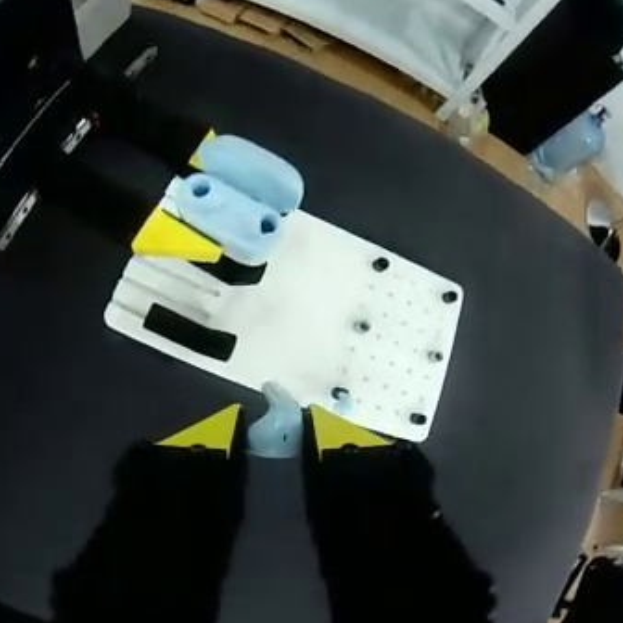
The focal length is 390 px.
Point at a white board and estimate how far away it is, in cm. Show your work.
Position in the image: (329, 323)
Edge pixels: (261, 386), (326, 223)
Apparent size = sqrt((326 - 261)**2 + (386 - 223)**2) = 175 px
Actual size ~ 15.3 cm
Distance = focal length * actual size / apparent size = 390 * 15.3 / 175 = 34.1 cm
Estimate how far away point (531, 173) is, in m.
1.49
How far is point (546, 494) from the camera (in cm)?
33.7
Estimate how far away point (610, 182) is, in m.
1.66
